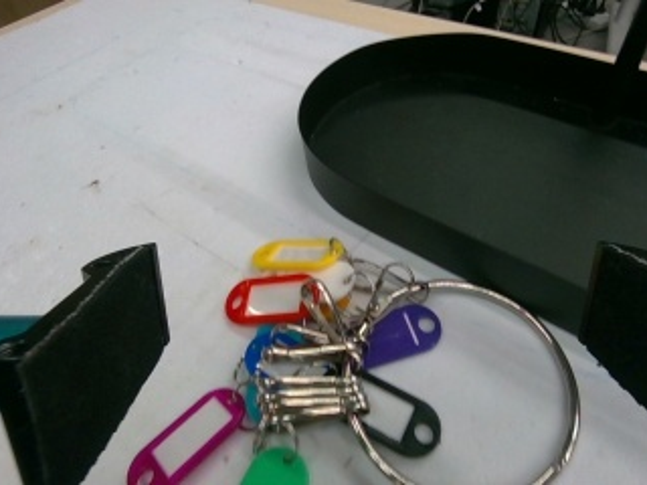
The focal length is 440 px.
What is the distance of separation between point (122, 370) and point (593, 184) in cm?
23.6

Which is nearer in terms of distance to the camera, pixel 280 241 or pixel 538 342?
pixel 538 342

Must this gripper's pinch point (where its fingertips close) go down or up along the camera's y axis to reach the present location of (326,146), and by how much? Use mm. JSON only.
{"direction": "up", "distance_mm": 67}

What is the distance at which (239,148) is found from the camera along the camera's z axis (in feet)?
0.912

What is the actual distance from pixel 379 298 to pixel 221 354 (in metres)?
0.073

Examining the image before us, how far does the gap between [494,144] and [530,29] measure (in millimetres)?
1519

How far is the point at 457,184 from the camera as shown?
0.772 ft

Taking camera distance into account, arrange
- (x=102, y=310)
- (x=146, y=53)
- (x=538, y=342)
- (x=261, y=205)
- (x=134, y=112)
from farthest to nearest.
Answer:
(x=146, y=53) → (x=134, y=112) → (x=261, y=205) → (x=538, y=342) → (x=102, y=310)

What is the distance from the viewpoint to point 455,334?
0.182 m

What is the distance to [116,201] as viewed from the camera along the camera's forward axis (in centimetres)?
25.8

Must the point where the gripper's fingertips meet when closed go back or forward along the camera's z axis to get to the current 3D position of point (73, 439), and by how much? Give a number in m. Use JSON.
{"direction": "back", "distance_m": 0.050}

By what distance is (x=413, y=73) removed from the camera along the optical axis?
300mm

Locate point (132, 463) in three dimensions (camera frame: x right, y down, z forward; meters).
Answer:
(-0.070, 0.081, 0.160)

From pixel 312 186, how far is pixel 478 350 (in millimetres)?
125

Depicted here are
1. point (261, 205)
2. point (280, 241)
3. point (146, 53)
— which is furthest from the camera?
point (146, 53)

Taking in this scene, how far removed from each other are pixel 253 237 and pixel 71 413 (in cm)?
16.8

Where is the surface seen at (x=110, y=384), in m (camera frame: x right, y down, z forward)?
(-0.035, 0.023, 0.071)

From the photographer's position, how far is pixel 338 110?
0.288 meters

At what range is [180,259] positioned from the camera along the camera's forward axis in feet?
0.734

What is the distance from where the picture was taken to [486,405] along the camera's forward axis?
0.534 feet

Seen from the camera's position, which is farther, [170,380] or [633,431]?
[170,380]

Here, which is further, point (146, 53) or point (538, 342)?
point (146, 53)

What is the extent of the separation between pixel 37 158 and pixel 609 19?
1.924 metres

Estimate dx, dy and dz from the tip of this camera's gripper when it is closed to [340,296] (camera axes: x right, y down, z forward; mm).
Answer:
(-2, 14, 69)

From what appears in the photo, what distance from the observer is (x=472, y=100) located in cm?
28.3

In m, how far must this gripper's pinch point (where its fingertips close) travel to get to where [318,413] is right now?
0.067

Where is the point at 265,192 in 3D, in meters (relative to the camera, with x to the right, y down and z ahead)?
(-0.033, -0.028, 0.249)
